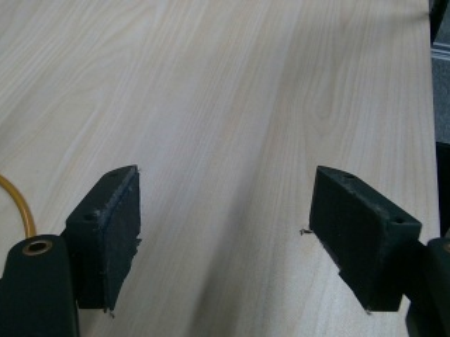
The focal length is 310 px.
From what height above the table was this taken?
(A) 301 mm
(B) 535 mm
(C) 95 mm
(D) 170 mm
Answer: (D)
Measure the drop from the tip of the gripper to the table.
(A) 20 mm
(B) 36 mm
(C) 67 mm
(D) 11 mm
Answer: (C)
